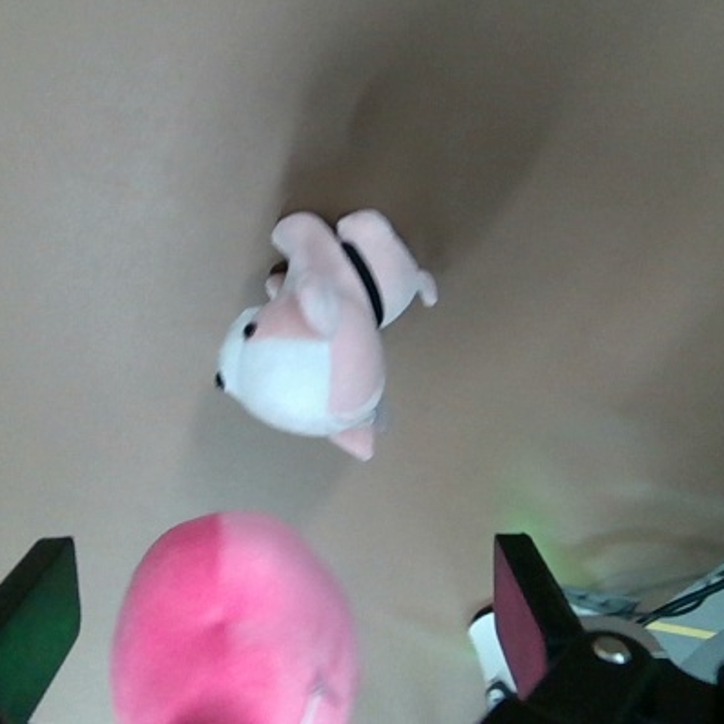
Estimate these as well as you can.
### Does aligning the hand with the toy at (232, 624) involve moving right?
No

### Vertically, in the gripper's view, how far is the toy at (232, 624) from the jaws' center line (centimeters)?
The up/down offset of the toy at (232, 624) from the tool axis, in the tool frame, is 7.4 cm down.

### How much farther forward along the gripper's axis is the puppy at (318, 340) than the fingertips (centimeters)?
The approach-axis offset between the TCP and the puppy at (318, 340) is 29.1 cm.

